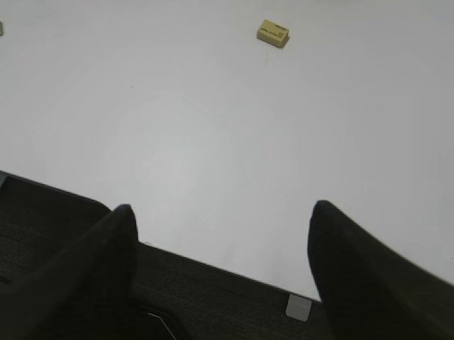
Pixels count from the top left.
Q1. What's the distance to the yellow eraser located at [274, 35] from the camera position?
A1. around 15.5 inches

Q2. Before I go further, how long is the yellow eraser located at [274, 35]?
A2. around 1.4 inches

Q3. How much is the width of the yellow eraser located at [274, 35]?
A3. around 0.8 inches

